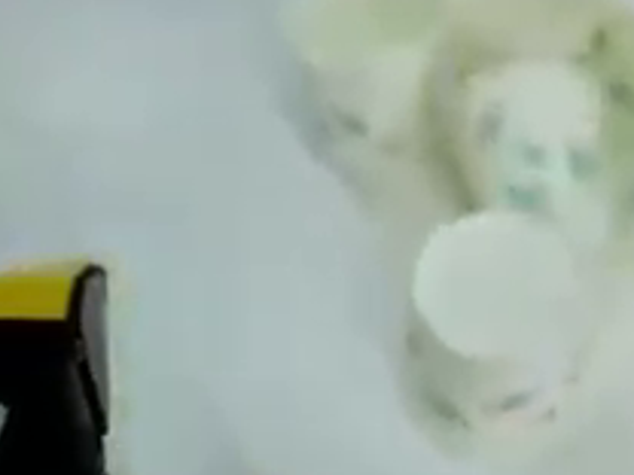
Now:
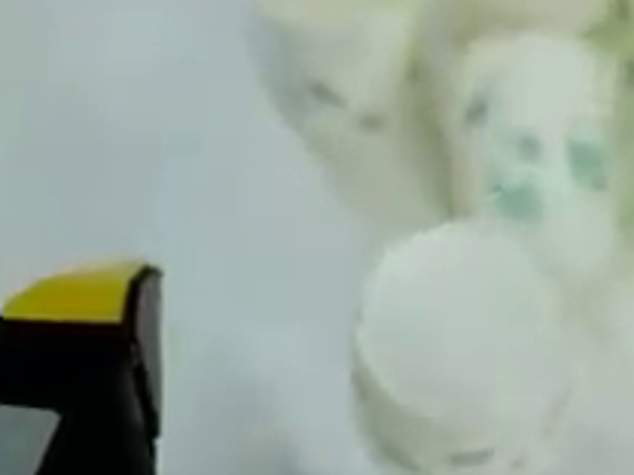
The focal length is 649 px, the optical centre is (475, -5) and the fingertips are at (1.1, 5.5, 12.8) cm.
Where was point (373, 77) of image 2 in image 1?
[392, 109]
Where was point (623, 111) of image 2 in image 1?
[610, 124]
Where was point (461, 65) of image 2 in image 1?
[465, 96]
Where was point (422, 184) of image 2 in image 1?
[441, 196]
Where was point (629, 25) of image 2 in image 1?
[608, 53]
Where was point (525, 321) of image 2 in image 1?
[554, 279]
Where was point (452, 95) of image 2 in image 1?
[464, 119]
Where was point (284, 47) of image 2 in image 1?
[308, 86]
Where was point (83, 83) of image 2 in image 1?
[116, 132]
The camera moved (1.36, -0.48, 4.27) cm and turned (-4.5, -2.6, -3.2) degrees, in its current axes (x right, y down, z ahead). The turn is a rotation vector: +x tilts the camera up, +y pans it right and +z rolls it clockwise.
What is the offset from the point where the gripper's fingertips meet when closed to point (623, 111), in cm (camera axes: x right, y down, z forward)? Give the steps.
In image 1: (610, 124)
Lens distortion: small
Corrected for the turn = (610, 124) rotated by (4.5, 2.6, 3.2) degrees = (633, 81)
Parallax in y = 81 - 111 = -30 px
Pixels from centre = 81 - (-5) = 86 px
Depth = (focal length * move down - pixels from centre * move ahead) / parallax = (649 * (-0.48) - 86 * 4.27) / (-30) = (-311.52 - 367.22) / (-30) = -678.74 / (-30) = 22.6 cm
Right of the camera ~ 5.3 cm
Down from the camera ~ 4.2 cm
From the fingertips = (right, down, depth) - fingertips = (5.3, 4.2, 22.6) - (1.1, 5.5, 12.8) = (4.2, -1.3, 9.8) cm
Between the fingers? no
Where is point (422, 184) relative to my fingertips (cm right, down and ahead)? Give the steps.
In image 1: (441, 196)
Lens distortion: too large to triangulate
Depth ~ 25.8 cm
Right of the camera ~ -2.2 cm
Down from the camera ~ 7.8 cm
From the fingertips = (right, down, depth) - fingertips = (-2.2, 7.8, 25.8) - (1.1, 5.5, 12.8) = (-3.3, 2.3, 13.0) cm
Between the fingers? no
